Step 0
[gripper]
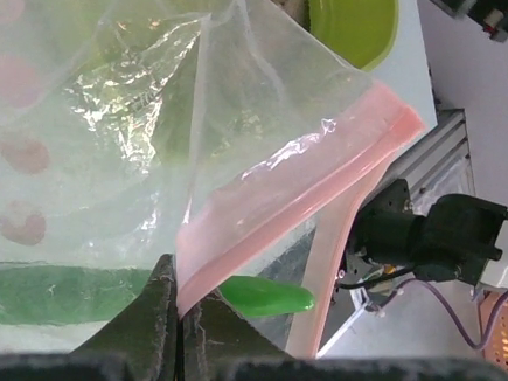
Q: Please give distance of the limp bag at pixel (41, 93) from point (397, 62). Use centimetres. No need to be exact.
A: 51 cm.
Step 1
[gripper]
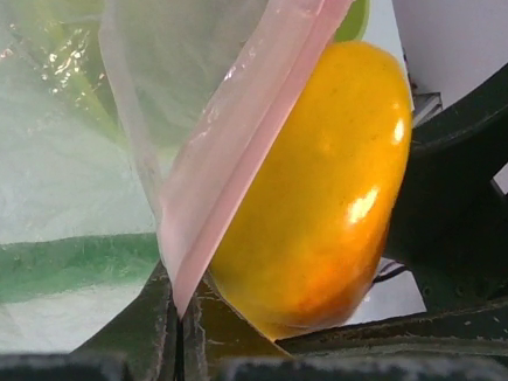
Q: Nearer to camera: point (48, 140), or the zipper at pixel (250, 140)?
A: The zipper at pixel (250, 140).
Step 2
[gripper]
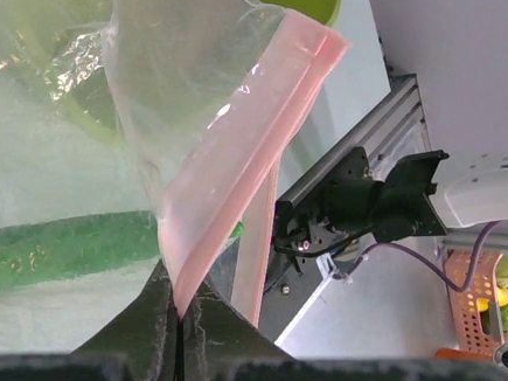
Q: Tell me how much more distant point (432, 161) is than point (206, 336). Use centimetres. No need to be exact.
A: 46 cm.
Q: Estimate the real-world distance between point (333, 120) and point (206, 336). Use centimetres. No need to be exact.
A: 60 cm.
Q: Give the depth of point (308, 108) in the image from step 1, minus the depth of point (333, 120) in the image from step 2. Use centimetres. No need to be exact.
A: -53 cm.
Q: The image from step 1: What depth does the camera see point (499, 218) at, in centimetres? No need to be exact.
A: 19 cm.
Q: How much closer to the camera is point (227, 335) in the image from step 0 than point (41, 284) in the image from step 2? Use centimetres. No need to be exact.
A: 23 cm.
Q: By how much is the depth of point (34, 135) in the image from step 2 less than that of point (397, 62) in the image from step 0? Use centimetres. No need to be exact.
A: 36 cm.
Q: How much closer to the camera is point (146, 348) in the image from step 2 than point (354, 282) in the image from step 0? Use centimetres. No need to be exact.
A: 54 cm.
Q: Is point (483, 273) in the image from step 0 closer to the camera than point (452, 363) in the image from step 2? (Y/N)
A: N.
